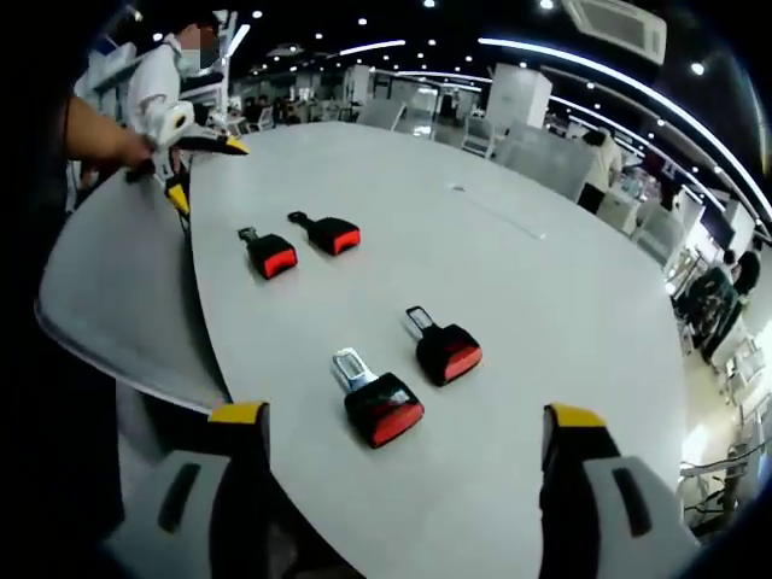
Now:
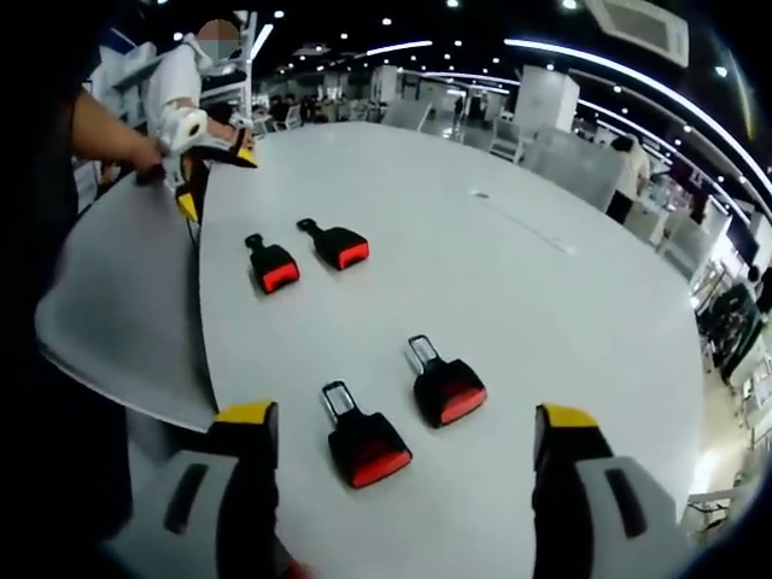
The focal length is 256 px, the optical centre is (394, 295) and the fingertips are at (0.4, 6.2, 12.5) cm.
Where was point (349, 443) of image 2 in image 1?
[363, 405]
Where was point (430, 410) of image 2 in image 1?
[432, 371]
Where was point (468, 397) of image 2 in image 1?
[467, 355]
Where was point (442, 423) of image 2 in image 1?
[445, 381]
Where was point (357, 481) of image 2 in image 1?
[376, 439]
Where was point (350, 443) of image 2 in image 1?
[365, 404]
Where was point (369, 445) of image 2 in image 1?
[384, 404]
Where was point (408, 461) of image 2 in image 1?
[421, 416]
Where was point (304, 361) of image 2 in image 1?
[309, 336]
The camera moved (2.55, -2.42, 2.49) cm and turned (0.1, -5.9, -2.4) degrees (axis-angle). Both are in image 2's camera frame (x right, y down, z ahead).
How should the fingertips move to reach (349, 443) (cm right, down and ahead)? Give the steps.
Match in image 1: (363, 405)
Lens distortion: too large to triangulate
Estimated depth ≈ 15.6 cm
Right of the camera ≈ -3.2 cm
Down from the camera ≈ 10.4 cm
From the fingertips = (right, down, depth) − fingertips = (-3.2, 10.4, 15.6) − (0.4, 6.2, 12.5) = (-3.6, 4.2, 3.1) cm
Would closing now pinch that exact spot? no
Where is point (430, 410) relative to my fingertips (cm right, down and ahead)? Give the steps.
Match in image 1: (432, 371)
Lens distortion: too large to triangulate
Estimated depth ≈ 18.9 cm
Right of the camera ≈ 2.9 cm
Down from the camera ≈ 9.2 cm
From the fingertips = (right, down, depth) − fingertips = (2.9, 9.2, 18.9) − (0.4, 6.2, 12.5) = (2.5, 3.0, 6.4) cm
Would closing now pinch that exact spot? no
